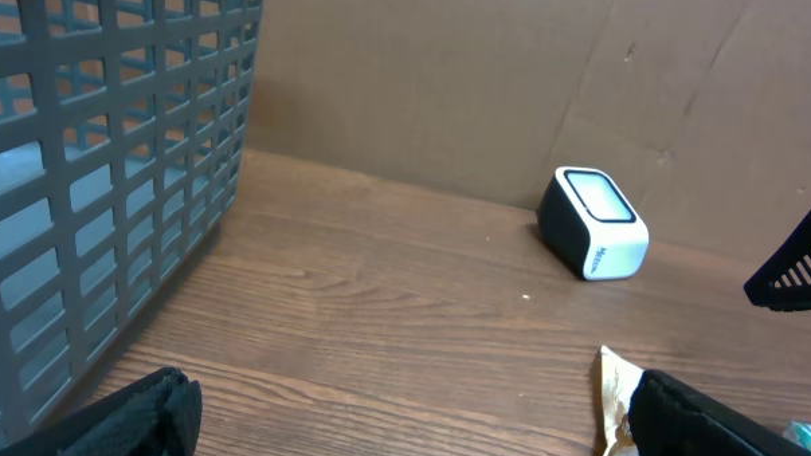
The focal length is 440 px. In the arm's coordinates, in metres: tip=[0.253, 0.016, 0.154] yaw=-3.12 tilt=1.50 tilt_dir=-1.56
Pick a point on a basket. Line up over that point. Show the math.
Basket: at (110, 77)
Where the gripper would land: below the image
Gap right in the image ~ -0.126 m
Gap up in the image ~ 0.122 m
Image right, in the arm's axes = (cos(yaw), sin(yaw)) = (cos(-3.12), sin(-3.12)) = (-1.000, -0.022)
Image up, in the arm's axes = (-sin(yaw), cos(yaw)) = (0.022, -1.000)
Move = gap right * image right + gap up * image up = -0.126 * (-1.000, -0.022) + 0.122 * (0.022, -1.000) = (0.129, -0.119) m
Target = tip + move = (0.253, 0.016) + (0.129, -0.119) = (0.382, -0.103) m
Distance to move = sqrt(0.129**2 + (-0.119)**2) = 0.176 m
Lined up to begin with (within 0.02 m)? 0.176 >= 0.02, so no
